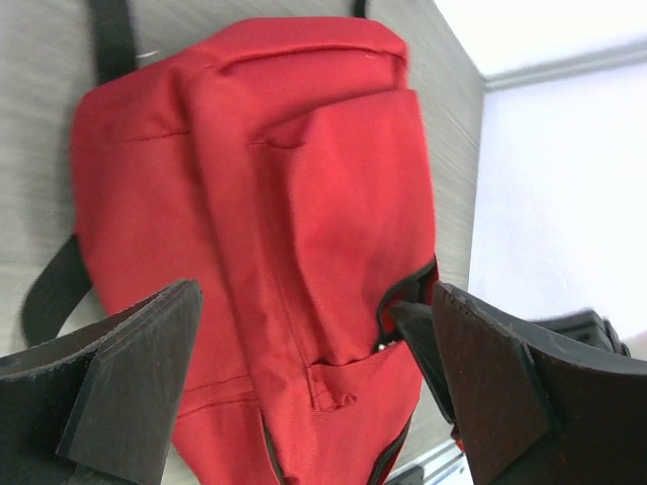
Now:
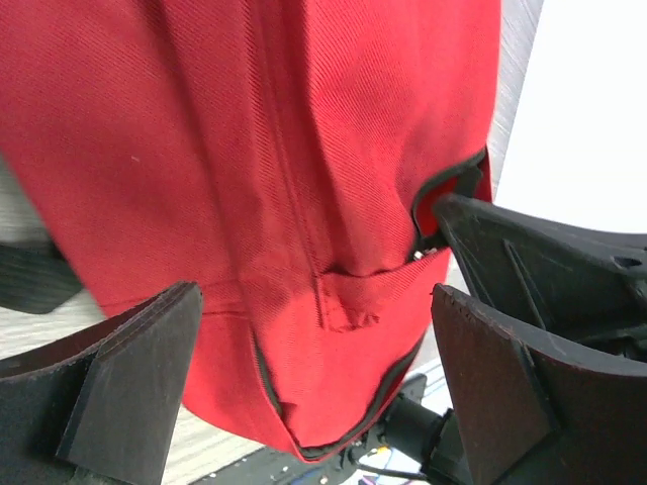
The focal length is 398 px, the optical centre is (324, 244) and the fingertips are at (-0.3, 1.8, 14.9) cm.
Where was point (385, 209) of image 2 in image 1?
[354, 315]
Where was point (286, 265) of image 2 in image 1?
[285, 360]
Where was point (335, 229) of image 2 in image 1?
[318, 331]
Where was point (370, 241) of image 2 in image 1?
[344, 339]
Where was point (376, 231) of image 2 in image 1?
[348, 331]
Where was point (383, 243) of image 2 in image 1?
[354, 339]
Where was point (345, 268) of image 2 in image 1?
[327, 360]
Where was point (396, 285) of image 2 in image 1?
[367, 371]
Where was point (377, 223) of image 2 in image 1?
[348, 325]
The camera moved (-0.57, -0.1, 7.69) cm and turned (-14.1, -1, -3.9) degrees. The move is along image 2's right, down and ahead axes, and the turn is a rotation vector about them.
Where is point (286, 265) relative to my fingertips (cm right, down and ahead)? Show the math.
In image 1: (285, 360)
Lens distortion: small
Corrected for the turn = (285, 360) rotated by (14.1, 1, 3.9) degrees = (289, 256)
Parallax in y = 256 - 265 = -9 px, too small to triangulate
Depth by eye: about 17.2 cm
Right of the camera = (x - centre x) * depth / focal length = (286 - 324) * 17.2 / 398 = -1.6 cm
Down from the camera = (y - centre y) * depth / focal length = (265 - 244) * 17.2 / 398 = 0.9 cm
From the fingertips = (right, down, depth) - fingertips = (-1.6, 0.9, 17.2) - (-0.3, 1.8, 14.9) = (-1.3, -0.9, 2.3) cm
Between the fingers? no
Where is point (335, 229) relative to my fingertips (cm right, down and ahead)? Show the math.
In image 1: (318, 331)
Lens distortion: small, but there's too little parallax to triangulate reliably
Depth by eye: about 16.4 cm
Right of the camera = (x - centre x) * depth / focal length = (335 - 324) * 16.4 / 398 = 0.5 cm
Down from the camera = (y - centre y) * depth / focal length = (229 - 244) * 16.4 / 398 = -0.6 cm
From the fingertips = (right, down, depth) - fingertips = (0.5, -0.6, 16.4) - (-0.3, 1.8, 14.9) = (0.8, -2.4, 1.5) cm
Between the fingers? no
